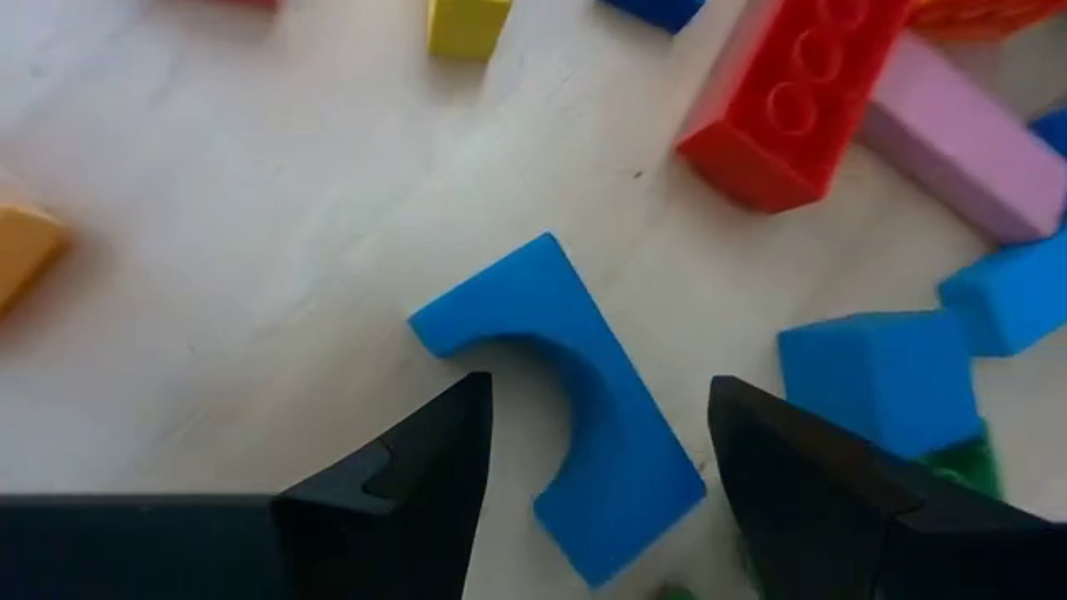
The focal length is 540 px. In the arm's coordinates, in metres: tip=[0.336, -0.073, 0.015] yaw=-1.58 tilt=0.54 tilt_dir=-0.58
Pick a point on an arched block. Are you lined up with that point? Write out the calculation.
Arched block: at (621, 437)
Where the gripper would land: (562, 394)
Error right in the image ≈ 0.006 m
Error up in the image ≈ -0.008 m
Image right, in the arm's axes = (cos(yaw), sin(yaw)) = (cos(-1.58), sin(-1.58)) = (-0.009, -1.000)
Image up, in the arm's axes = (-sin(yaw), cos(yaw)) = (1.000, -0.009)
Move = error right · image right + error up · image up = 0.006 · (-0.009, -1.000) + (-0.008) · (1.000, -0.009) = (-0.008, -0.006) m
Target = tip + move = (0.336, -0.073) + (-0.008, -0.006) = (0.328, -0.079) m
Length of the move = √((-0.008)² + (-0.006)²) = 0.010 m
Lined up (within 0.02 m)? 0.010 < 0.02, so yes
